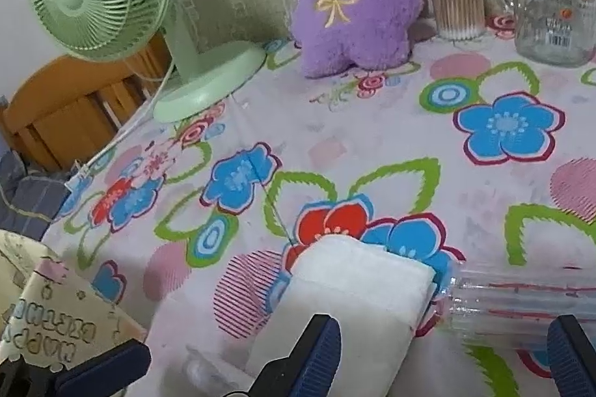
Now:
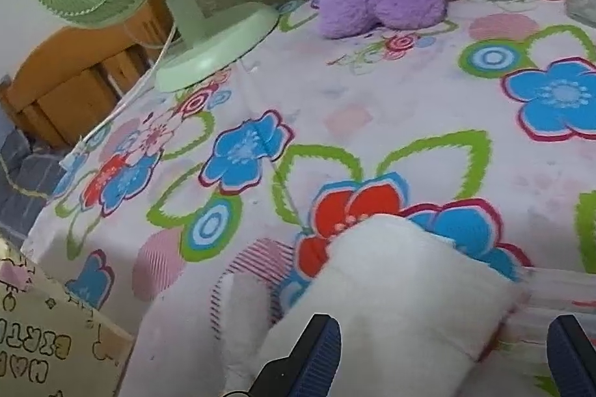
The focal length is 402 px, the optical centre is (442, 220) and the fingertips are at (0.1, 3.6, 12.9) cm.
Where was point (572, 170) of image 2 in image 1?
[505, 188]
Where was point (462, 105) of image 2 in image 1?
[419, 137]
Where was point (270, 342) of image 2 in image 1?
[264, 335]
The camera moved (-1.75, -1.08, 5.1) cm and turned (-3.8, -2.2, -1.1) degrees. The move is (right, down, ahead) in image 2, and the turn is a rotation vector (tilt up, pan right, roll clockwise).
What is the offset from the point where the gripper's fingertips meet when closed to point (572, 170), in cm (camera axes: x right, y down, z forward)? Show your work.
In image 1: (505, 188)
Lens distortion: too large to triangulate
Estimated depth ≈ 20.3 cm
Right of the camera ≈ 6.8 cm
Down from the camera ≈ -2.6 cm
From the fingertips = (right, down, depth) − fingertips = (6.8, -2.6, 20.3) − (0.1, 3.6, 12.9) = (6.7, -6.2, 7.4) cm
Is that point where the fingertips would close? no
